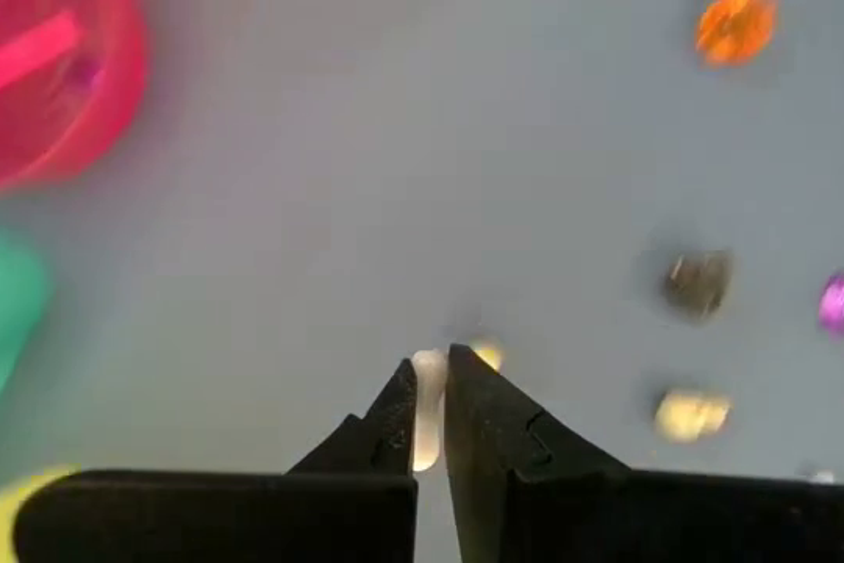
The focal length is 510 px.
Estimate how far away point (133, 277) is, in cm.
20.6
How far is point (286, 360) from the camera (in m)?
0.208
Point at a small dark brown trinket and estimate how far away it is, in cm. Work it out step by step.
Location: (697, 279)
Opposite edges: (697, 255), (697, 318)
Apparent size = 318 - 255 = 63 px
True size ≈ 2.4 cm
Distance = focal length × true size / apparent size = 510 × 2.4 / 63 = 19.4 cm
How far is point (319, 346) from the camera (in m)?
0.207
